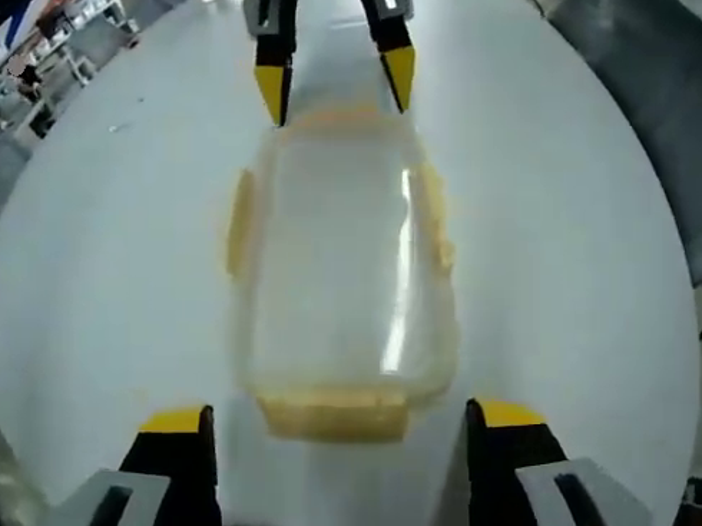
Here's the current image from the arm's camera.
Q: Which of the white round table located at (563, 278) and the spot at pixel (358, 155) is the camera farther from?
A: The spot at pixel (358, 155)
Q: Which of the spot at pixel (539, 52) and the spot at pixel (417, 208) is the camera farther from?
A: The spot at pixel (539, 52)
Q: Which of the spot at pixel (430, 391) and the spot at pixel (397, 201) is the camera farther from?
A: The spot at pixel (397, 201)
Q: Which of the spot at pixel (550, 308) and the spot at pixel (459, 101) is the camera farther from?
A: The spot at pixel (459, 101)
Q: how far is the spot at pixel (459, 101) from the spot at pixel (358, 155) in real life
A rough figure will do.
A: 10 cm
Q: What is the distance between the white round table located at (563, 278) and the spot at pixel (539, 52), measured point to point? A rough figure will do.
A: 28 cm
